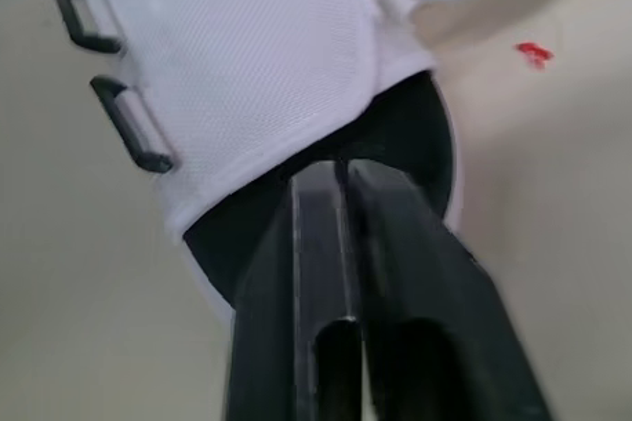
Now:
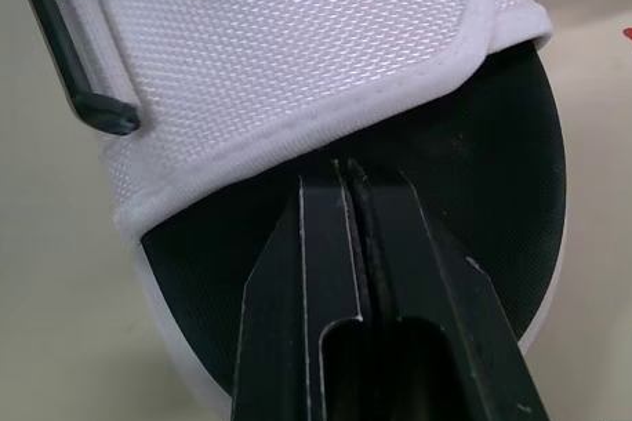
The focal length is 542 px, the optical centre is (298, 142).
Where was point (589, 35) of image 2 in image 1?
[492, 52]
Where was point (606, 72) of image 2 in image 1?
[503, 78]
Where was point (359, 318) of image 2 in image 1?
on the gripper
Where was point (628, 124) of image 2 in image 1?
[518, 114]
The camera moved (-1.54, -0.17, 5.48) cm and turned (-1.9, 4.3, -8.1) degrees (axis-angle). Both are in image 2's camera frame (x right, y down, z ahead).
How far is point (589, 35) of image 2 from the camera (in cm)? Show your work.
Match in image 1: (492, 52)
Lens distortion: small
Corrected for the turn = (492, 52) rotated by (1.9, -4.3, 8.1) degrees = (460, 61)
Shift in x = 460 - 589 = -129 px
Pixels from centre = 460 - 298 = 162 px
Depth = (focal length × move right - pixels from centre × move ahead) / shift = (542 × (-1.54) - 162 × 5.48) / (-129) = (-834.68 - 887.76) / (-129) = -1722.44 / (-129) = 13.4 cm
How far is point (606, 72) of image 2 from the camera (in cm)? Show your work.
Match in image 1: (503, 78)
Lens distortion: small
Corrected for the turn = (503, 78) rotated by (1.9, -4.3, 8.1) degrees = (466, 88)
Shift in x = 466 - 606 = -140 px
Pixels from centre = 466 - 298 = 168 px
Depth = (focal length × move right - pixels from centre × move ahead) / shift = (542 × (-1.54) - 168 × 5.48) / (-140) = (-834.68 - 920.64) / (-140) = -1755.32 / (-140) = 12.5 cm
